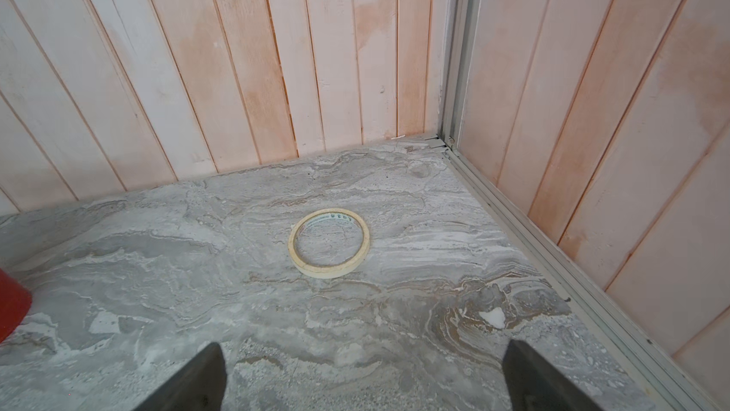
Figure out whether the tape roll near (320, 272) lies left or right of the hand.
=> left
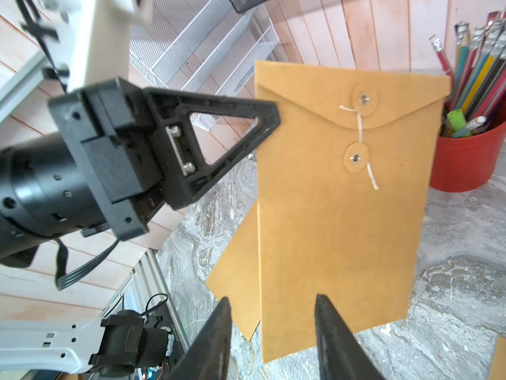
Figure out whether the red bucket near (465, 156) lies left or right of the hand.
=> right
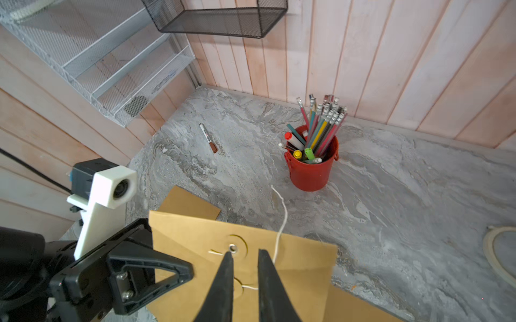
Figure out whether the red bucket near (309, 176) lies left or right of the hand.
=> right
